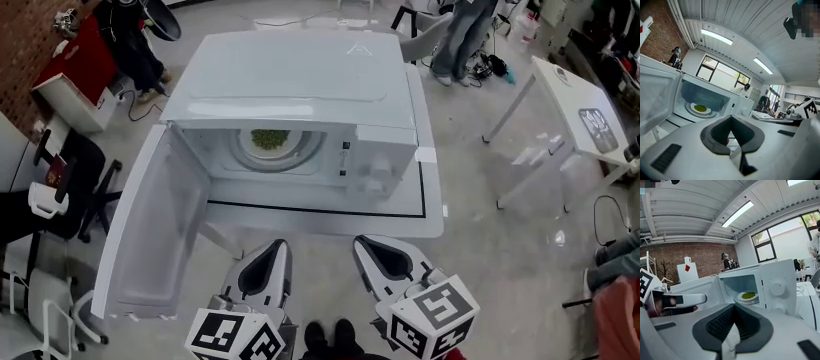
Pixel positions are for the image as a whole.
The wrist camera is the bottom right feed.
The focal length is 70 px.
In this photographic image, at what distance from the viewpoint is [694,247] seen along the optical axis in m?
2.40

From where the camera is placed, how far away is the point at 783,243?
199.9 centimetres

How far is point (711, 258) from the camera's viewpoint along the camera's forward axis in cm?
277.9

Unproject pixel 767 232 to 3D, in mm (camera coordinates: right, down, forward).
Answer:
(1563, -1599, 2372)

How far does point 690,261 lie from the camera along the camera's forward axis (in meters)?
1.84

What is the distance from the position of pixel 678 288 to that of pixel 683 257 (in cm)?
238.1

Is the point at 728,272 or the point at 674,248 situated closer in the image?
the point at 728,272

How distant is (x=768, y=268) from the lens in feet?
0.55

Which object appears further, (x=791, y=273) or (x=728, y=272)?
(x=728, y=272)

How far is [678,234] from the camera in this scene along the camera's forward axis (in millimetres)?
1995

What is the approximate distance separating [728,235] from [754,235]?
4.336ft

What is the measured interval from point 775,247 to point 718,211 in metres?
2.41

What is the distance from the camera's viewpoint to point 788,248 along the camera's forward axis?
1.91 m

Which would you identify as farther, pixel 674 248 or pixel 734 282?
pixel 674 248

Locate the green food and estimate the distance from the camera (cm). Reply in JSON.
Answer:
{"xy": [748, 296], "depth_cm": 39.3}

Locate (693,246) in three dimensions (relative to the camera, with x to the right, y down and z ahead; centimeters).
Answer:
(-144.0, -89.7, 236.4)

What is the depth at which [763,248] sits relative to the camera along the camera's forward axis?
2.67 metres

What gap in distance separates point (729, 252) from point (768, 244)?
1.91 m
